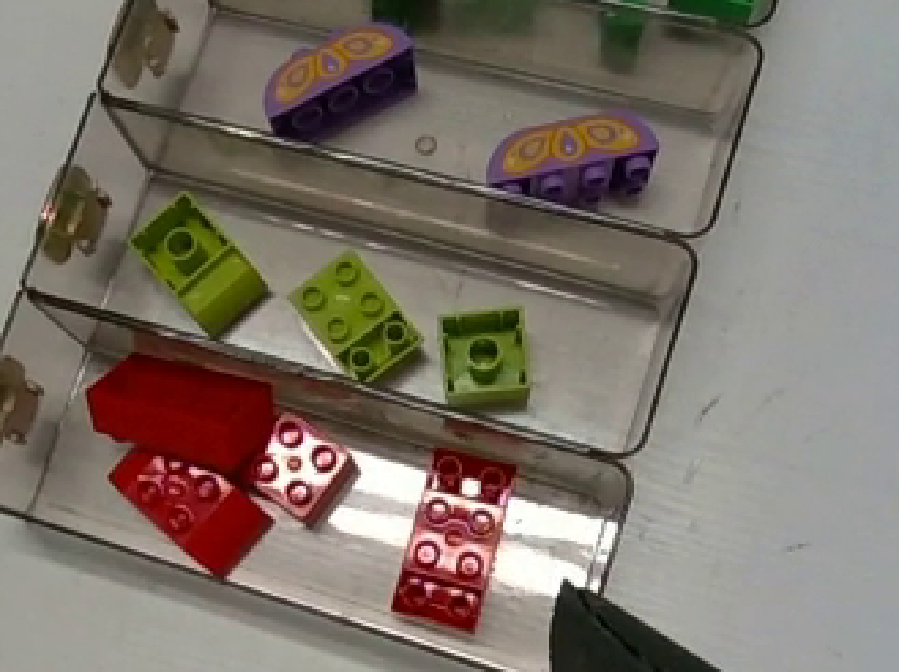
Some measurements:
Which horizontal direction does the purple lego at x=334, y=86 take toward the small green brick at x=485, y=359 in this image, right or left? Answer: Right
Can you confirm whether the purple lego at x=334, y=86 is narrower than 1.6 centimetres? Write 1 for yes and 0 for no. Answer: 0
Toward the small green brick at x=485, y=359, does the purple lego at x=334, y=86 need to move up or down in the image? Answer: Down
